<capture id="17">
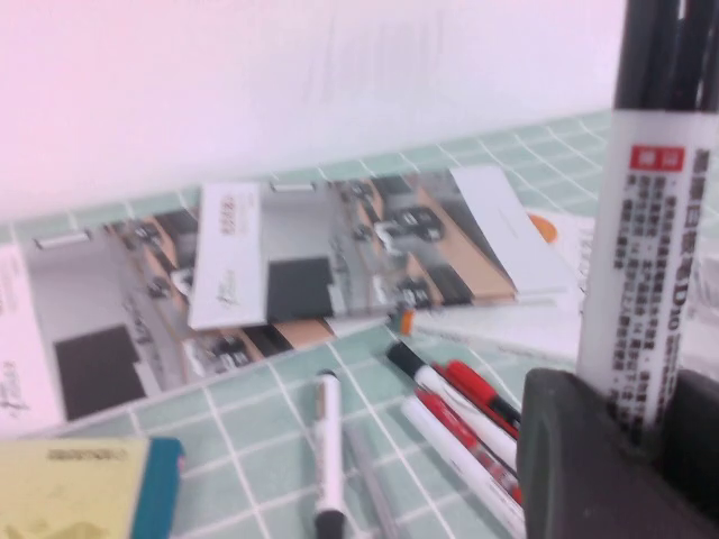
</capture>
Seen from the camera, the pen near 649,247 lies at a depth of ten centimetres.
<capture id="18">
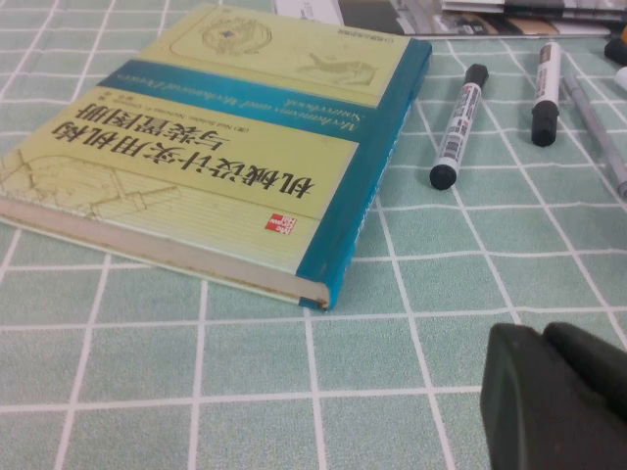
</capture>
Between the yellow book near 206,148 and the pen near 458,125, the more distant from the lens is the pen.
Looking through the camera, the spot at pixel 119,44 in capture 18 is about forty-seven centimetres away.
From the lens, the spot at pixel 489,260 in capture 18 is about thirty-one centimetres away.
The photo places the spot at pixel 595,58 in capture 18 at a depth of forty-nine centimetres.
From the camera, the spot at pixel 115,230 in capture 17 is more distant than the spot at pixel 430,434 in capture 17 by fifteen centimetres.
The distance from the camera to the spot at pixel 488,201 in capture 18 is thirty-five centimetres.
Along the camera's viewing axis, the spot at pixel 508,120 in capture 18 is forty-one centimetres out.
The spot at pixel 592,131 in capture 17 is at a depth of seventy-eight centimetres.
